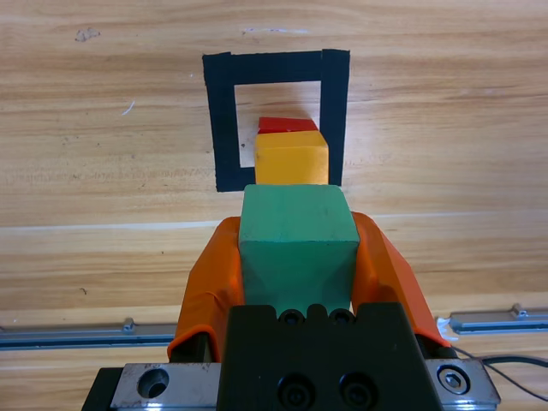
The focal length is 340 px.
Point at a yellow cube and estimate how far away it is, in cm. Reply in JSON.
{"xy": [292, 158], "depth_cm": 18.3}
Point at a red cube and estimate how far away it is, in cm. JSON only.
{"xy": [282, 125], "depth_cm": 23.0}
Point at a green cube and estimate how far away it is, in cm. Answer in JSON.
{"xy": [297, 245], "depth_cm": 11.6}
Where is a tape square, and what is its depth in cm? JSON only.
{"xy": [221, 120], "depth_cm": 25.2}
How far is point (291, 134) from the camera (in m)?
0.204
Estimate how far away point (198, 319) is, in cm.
8.9
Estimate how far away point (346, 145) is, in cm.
26.2
